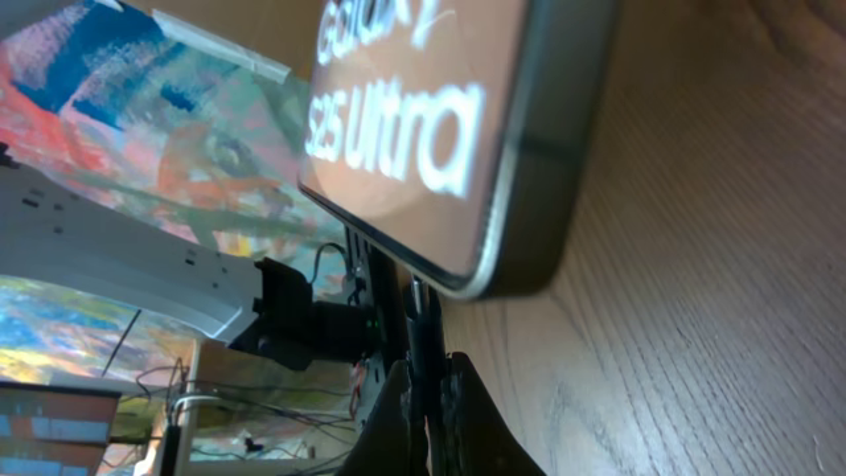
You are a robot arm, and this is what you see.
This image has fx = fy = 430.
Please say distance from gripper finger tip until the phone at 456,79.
Approx. 7.3 cm.

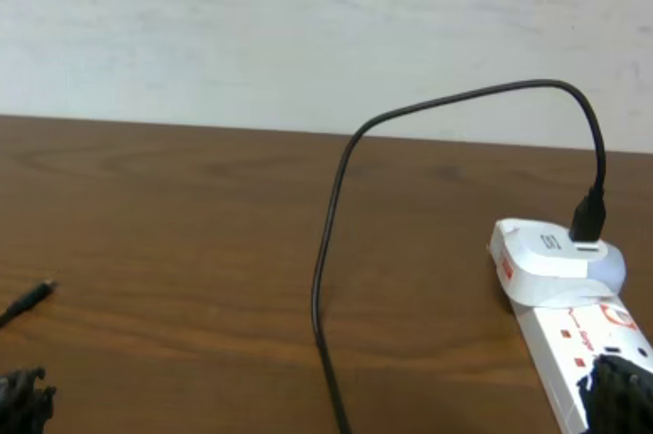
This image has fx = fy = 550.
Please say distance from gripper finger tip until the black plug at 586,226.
Approx. 31.4 cm.

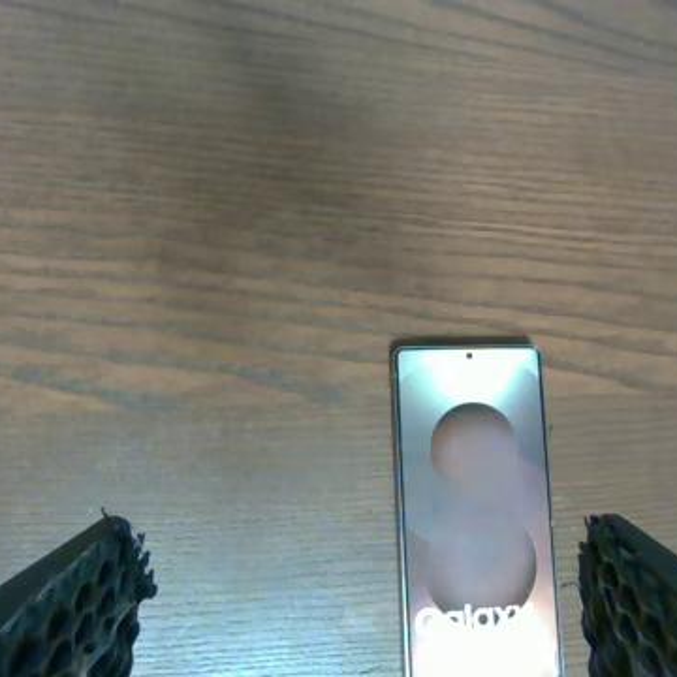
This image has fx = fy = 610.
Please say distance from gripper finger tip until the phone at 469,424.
Approx. 21.2 cm.

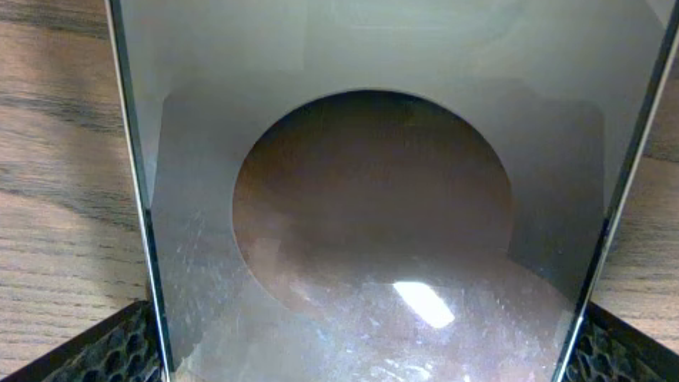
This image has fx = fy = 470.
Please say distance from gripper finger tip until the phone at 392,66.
Approx. 5.6 cm.

